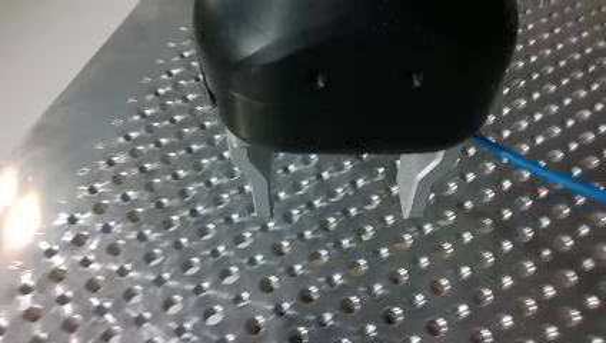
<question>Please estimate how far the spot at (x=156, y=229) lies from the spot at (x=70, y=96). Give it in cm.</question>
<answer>About 12.4 cm</answer>
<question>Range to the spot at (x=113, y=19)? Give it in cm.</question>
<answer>About 33.7 cm</answer>
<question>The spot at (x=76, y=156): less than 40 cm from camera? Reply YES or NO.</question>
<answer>YES</answer>
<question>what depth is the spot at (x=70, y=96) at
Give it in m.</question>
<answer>About 0.284 m</answer>
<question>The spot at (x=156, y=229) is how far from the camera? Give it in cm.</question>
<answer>About 22.7 cm</answer>
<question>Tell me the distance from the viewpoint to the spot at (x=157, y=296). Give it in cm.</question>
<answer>About 20.6 cm</answer>
